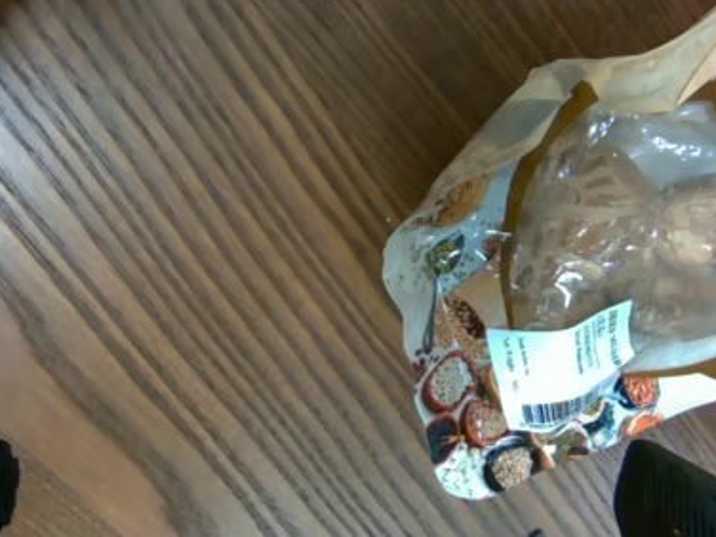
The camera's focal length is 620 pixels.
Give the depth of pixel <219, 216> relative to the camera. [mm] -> 183
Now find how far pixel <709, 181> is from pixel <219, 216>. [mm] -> 131
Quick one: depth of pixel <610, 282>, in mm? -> 164
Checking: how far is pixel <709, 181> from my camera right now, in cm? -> 15.9
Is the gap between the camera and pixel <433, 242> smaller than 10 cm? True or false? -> False.
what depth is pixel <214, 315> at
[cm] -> 19.4
